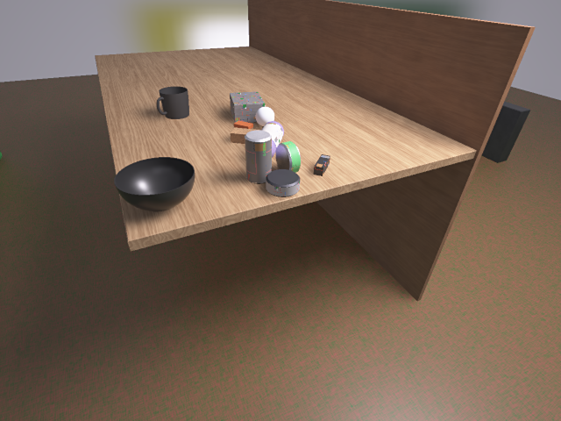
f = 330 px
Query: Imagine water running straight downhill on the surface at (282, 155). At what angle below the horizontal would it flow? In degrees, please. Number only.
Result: 90
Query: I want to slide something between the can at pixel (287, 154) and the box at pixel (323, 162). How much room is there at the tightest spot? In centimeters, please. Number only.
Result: 4
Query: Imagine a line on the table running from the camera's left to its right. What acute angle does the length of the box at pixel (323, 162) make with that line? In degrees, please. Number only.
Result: 69
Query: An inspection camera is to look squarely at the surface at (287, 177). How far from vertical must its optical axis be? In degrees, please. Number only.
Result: 0
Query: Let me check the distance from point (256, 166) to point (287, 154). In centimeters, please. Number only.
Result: 9
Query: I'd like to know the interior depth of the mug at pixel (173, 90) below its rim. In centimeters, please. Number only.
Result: 9
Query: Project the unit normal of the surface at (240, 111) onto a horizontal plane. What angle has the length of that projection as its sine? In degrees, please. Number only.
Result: 90
